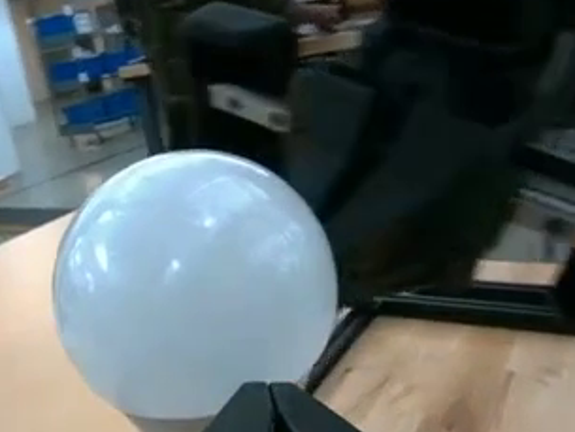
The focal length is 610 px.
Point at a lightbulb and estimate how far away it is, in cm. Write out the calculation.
Pixel: (193, 276)
Opposite edges: (76, 367), (307, 207)
Size in the image = sqrt((307 - 76)^2 + (367 - 207)^2) = 281 px
Real size: about 6.1 cm
Distance = focal length * real size / size in the image = 610 * 6.1 / 281 = 13.2 cm
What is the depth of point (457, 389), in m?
0.543
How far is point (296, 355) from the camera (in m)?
0.128
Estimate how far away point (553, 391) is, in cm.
51.9
